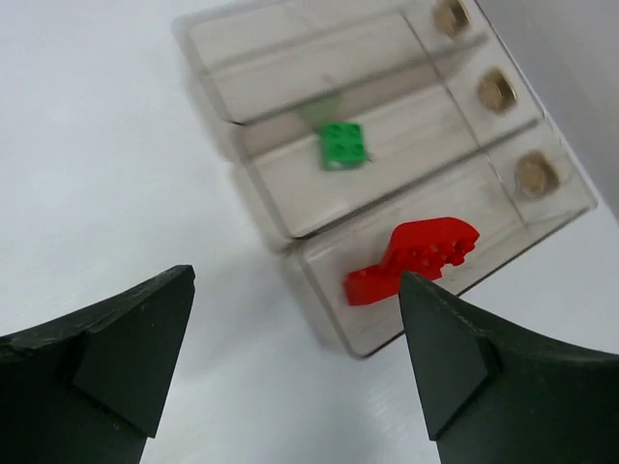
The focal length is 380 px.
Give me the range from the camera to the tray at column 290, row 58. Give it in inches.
around 12.6 inches
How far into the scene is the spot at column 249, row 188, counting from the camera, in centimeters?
around 28.6 centimeters
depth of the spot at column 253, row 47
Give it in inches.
around 12.4 inches
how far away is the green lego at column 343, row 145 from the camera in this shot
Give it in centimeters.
around 29.3 centimeters
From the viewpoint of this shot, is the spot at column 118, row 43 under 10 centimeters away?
no
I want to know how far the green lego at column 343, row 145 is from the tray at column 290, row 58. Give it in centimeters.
around 9.6 centimeters
